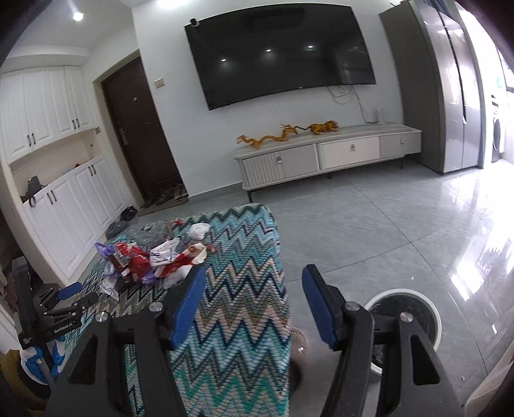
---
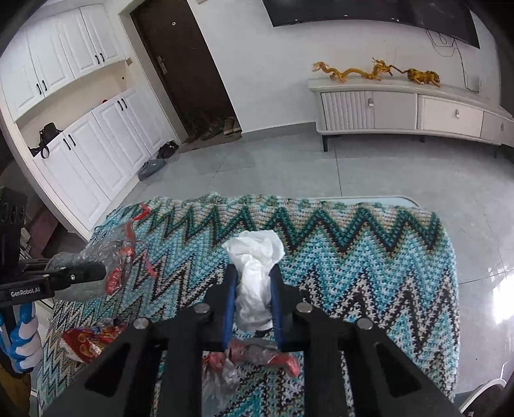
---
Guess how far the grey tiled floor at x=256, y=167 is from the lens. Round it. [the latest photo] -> 4 feet.
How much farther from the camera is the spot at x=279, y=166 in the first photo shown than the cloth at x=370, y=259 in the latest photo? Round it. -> 4 feet.
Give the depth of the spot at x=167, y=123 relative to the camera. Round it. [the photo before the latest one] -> 5 feet.
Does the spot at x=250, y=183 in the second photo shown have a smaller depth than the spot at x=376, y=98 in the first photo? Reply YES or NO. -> YES.
